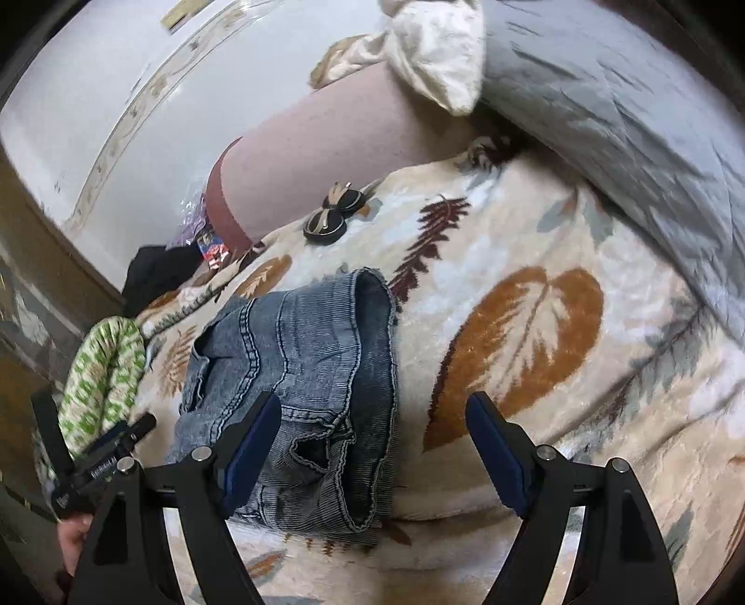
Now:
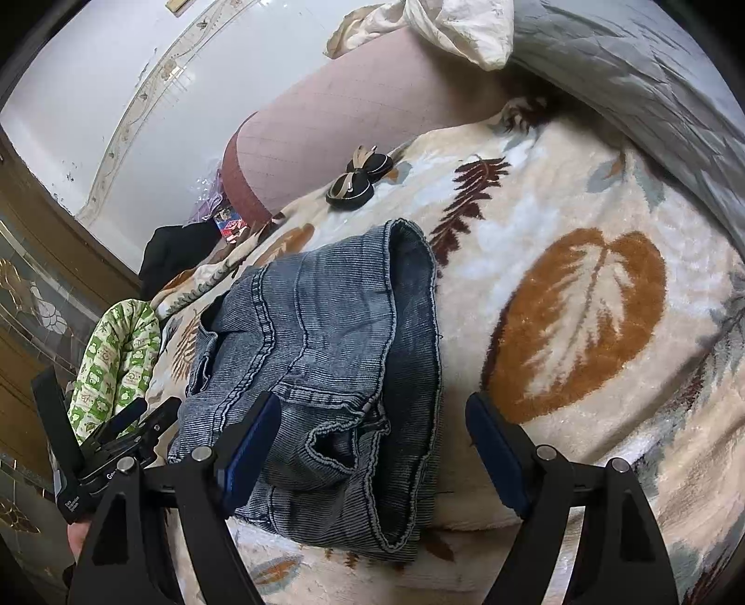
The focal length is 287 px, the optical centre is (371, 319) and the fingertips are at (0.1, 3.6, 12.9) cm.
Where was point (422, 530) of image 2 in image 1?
[383, 520]
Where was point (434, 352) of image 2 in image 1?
[390, 378]
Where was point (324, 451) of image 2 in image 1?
[304, 455]
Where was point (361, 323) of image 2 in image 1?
[332, 353]
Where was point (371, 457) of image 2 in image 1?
[340, 460]
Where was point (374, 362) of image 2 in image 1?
[342, 386]
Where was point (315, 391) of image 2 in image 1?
[296, 409]
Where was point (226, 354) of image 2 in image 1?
[218, 377]
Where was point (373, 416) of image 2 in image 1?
[341, 429]
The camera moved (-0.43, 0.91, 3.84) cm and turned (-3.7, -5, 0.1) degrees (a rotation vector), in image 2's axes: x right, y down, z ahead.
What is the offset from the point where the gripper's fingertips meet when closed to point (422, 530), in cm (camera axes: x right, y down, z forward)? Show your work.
Match in image 1: (383, 520)
Lens distortion: noticeable, but triangulation still works here
Without the rotation = (383, 520) rotated by (3.7, 5, -0.1) degrees = (408, 495)
Shift in y = 495 − 530 = -35 px
Pixels from centre = 495 − 319 = 176 px
Depth = (focal length × move down − pixels from centre × move ahead) ÷ shift = (287 × 0.91 − 176 × 3.84) ÷ (-35) = (261.17 − 675.84) ÷ (-35) = -414.67 ÷ (-35) = 11.8 cm
Right of the camera ≈ 2.7 cm
Down from the camera ≈ 11.0 cm
Offset = (right, down, depth) − fingertips = (2.7, 11.0, 11.8) − (0.1, 3.6, 12.9) = (2.6, 7.4, -1.1) cm
Between the fingers? no
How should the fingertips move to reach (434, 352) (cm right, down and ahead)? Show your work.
Match in image 1: (390, 378)
Lens distortion: small
Without the rotation = (390, 378) rotated by (3.7, 5, -0.1) degrees = (415, 359)
Shift in x = 415 − 434 = -19 px
Pixels from centre = 415 − 371 = 44 px
Depth = (focal length × move right − pixels from centre × move ahead) ÷ shift = (287 × (-0.43) − 44 × 3.84) ÷ (-19) = (-123.41 − 168.96) ÷ (-19) = -292.37 ÷ (-19) = 15.4 cm
Right of the camera = (x − centre x) × depth ÷ focal length = (434 − 371) × 15.4 ÷ 287 = 3.4 cm
Down from the camera = (y − centre y) × depth ÷ focal length = (352 − 319) × 15.4 ÷ 287 = 1.8 cm
Offset = (right, down, depth) − fingertips = (3.4, 1.8, 15.4) − (0.1, 3.6, 12.9) = (3.3, -1.8, 2.5) cm
Between the fingers? no
